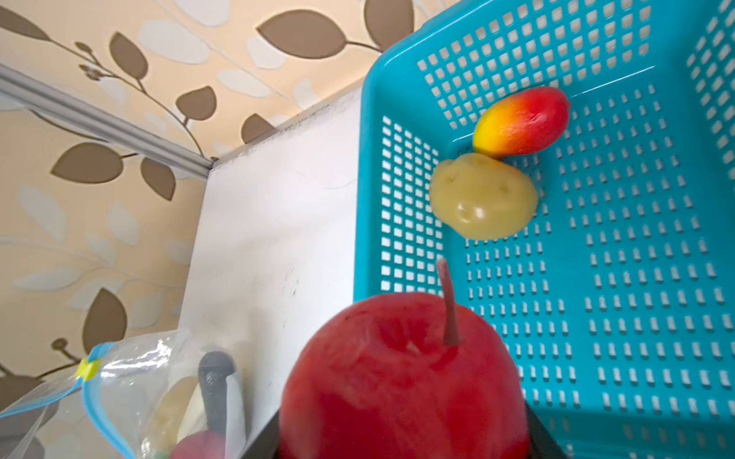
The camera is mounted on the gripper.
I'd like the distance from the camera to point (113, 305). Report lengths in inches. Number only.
23.7
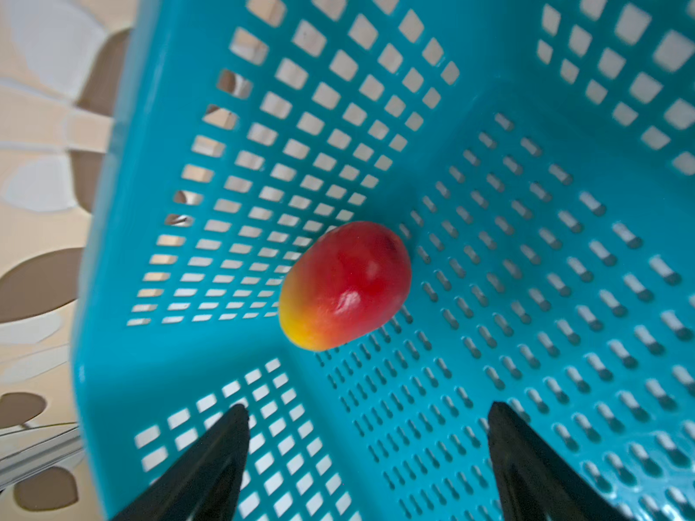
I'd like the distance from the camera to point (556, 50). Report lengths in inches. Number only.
3.5
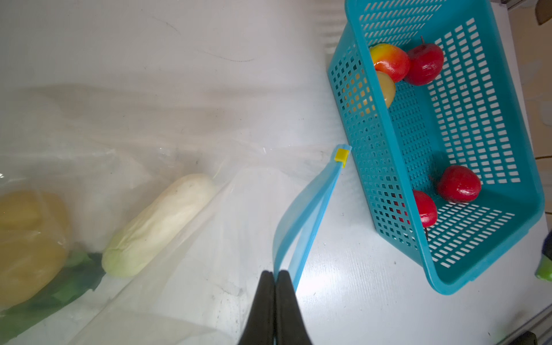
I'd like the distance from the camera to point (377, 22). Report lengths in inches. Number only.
10.7
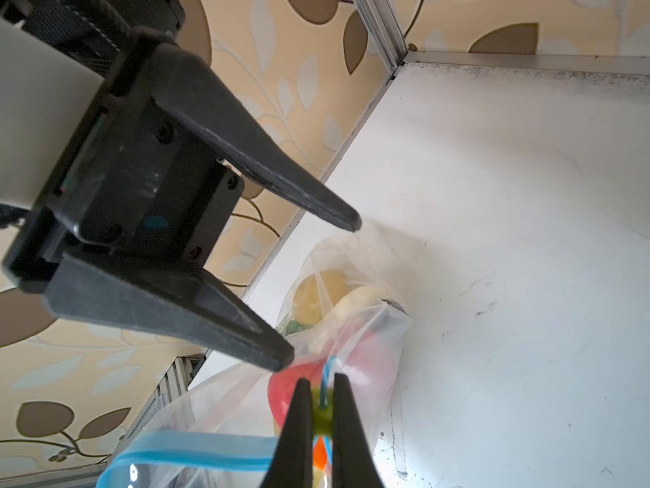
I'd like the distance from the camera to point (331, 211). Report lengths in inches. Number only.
3.8
